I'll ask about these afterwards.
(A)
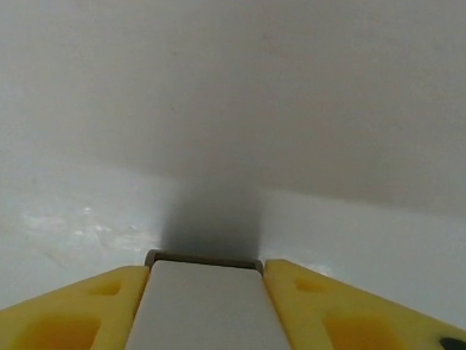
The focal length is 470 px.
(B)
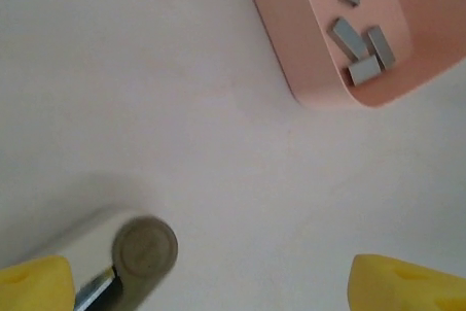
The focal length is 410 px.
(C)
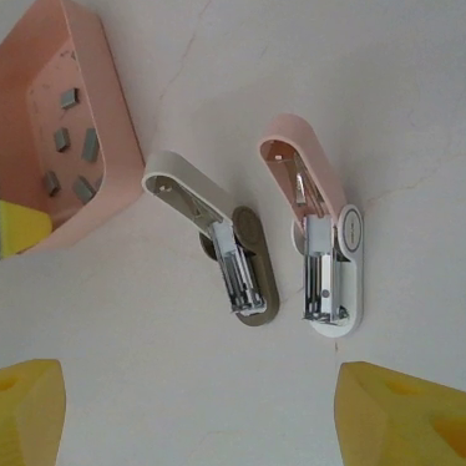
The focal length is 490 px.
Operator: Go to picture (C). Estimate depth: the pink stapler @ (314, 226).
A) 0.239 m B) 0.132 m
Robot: A)
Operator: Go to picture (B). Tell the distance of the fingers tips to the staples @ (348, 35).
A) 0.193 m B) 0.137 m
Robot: A)
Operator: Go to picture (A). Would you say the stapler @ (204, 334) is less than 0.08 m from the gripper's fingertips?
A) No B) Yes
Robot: B)
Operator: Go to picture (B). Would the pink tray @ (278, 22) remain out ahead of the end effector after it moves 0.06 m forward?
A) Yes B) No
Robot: A)
